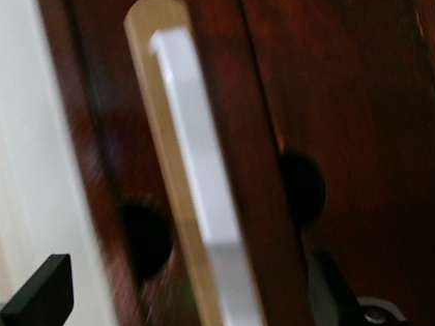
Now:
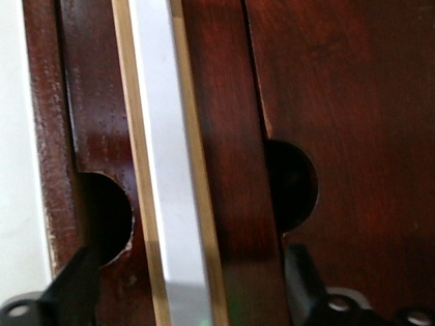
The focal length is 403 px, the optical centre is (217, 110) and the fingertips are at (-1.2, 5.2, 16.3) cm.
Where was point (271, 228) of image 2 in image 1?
[290, 230]
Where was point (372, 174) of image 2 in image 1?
[369, 170]
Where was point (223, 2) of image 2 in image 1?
[230, 32]
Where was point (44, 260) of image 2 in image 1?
[94, 278]
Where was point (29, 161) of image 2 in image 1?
[74, 197]
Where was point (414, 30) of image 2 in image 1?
[395, 41]
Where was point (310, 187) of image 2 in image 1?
[318, 189]
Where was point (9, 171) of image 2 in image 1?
[57, 207]
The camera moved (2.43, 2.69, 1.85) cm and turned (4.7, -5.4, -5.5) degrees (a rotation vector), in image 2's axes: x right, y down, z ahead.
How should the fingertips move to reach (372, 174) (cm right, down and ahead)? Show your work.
Match in image 1: (369, 170)
Lens distortion: small
With the camera's turn undone = (369, 170) rotated by (-4.7, 5.4, 5.5) degrees = (409, 225)
Parallax in y = 225 - 174 = 51 px
Pixels from centre = 225 - 110 = 115 px
Depth = (focal length * move down - pixels from centre * move ahead) / parallax = (403 * 2.69 - 115 * 1.85) / 51 = (1084.07 - 212.75) / 51 = 871.32 / 51 = 17.1 cm
Right of the camera = (x - centre x) * depth / focal length = (372 - 217) * 17.1 / 403 = 6.6 cm
Down from the camera = (y - centre y) * depth / focal length = (174 - 110) * 17.1 / 403 = 2.7 cm
From the fingertips = (right, down, depth) - fingertips = (6.6, 2.7, 17.1) - (-1.2, 5.2, 16.3) = (7.8, -2.5, 0.8) cm
Between the fingers? no
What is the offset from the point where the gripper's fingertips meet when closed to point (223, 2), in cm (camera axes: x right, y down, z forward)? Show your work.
Match in image 1: (230, 32)
Lens distortion: small
With the camera's turn undone = (230, 32) rotated by (-4.7, 5.4, 5.5) degrees = (274, 69)
Parallax in y = 69 - 2 = 67 px
Pixels from centre = 69 - 110 = -41 px
Depth = (focal length * move down - pixels from centre * move ahead) / parallax = (403 * 2.69 - (-41) * 1.85) / 67 = (1084.07 - (-75.85)) / 67 = 1159.92 / 67 = 17.3 cm
Right of the camera = (x - centre x) * depth / focal length = (223 - 217) * 17.3 / 403 = 0.3 cm
Down from the camera = (y - centre y) * depth / focal length = (2 - 110) * 17.3 / 403 = -4.6 cm
From the fingertips = (right, down, depth) - fingertips = (0.3, -4.6, 17.3) - (-1.2, 5.2, 16.3) = (1.5, -9.8, 1.0) cm
Between the fingers? no
